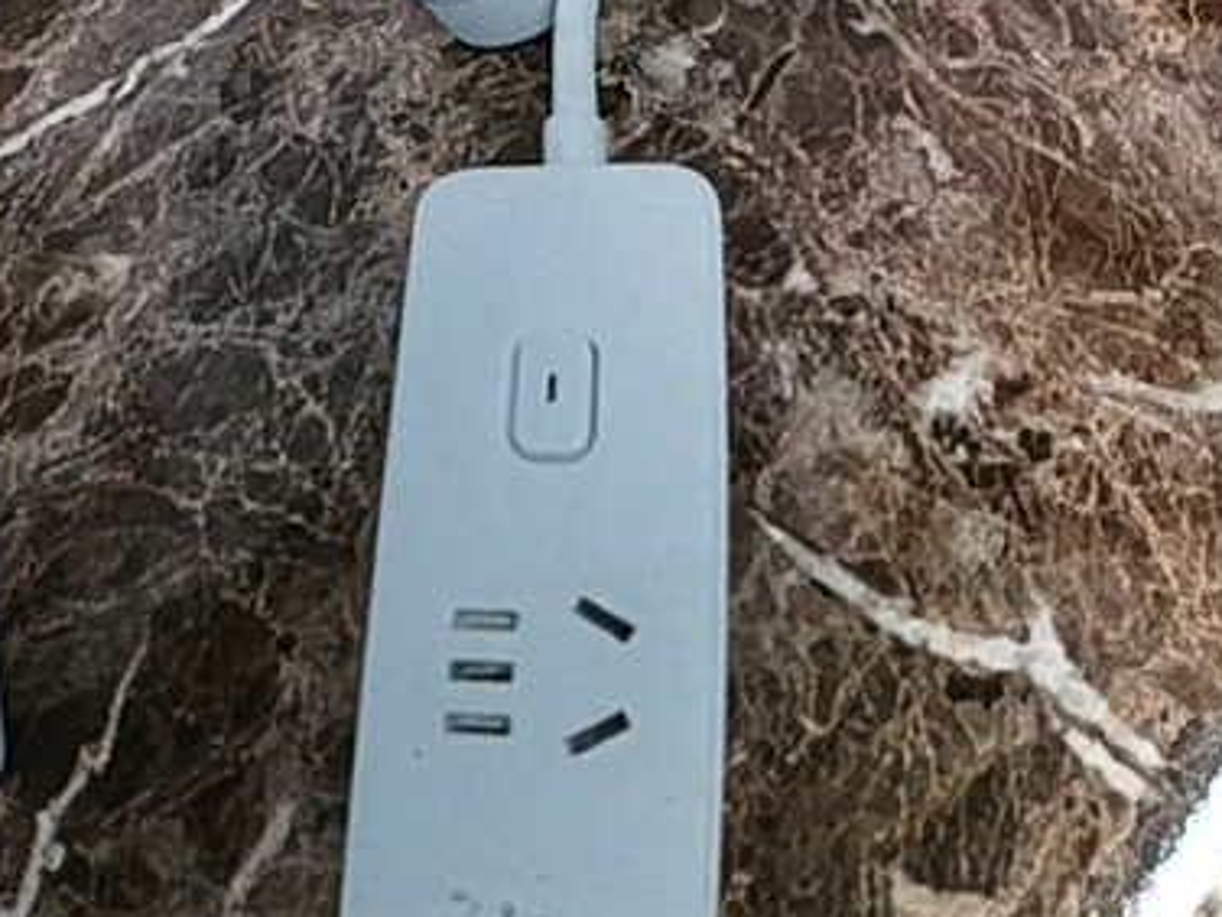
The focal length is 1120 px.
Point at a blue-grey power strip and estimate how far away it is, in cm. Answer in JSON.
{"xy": [534, 736], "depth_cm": 12.8}
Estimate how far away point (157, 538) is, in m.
0.18
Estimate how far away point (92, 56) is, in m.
0.22
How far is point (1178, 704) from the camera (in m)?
0.14
